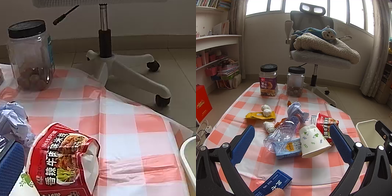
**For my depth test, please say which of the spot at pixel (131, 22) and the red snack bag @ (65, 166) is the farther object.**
spot at pixel (131, 22)

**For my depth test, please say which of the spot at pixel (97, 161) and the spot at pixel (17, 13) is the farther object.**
spot at pixel (17, 13)

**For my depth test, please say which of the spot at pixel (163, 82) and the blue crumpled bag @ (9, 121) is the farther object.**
spot at pixel (163, 82)

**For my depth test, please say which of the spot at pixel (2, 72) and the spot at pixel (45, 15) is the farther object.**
spot at pixel (45, 15)

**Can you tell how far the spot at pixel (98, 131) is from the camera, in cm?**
41.5

